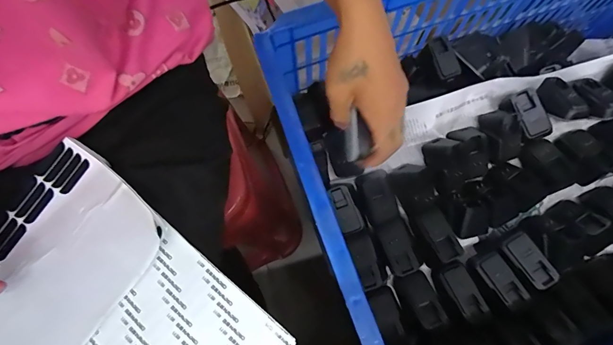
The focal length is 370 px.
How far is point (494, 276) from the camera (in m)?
0.408
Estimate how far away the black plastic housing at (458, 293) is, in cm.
42.0
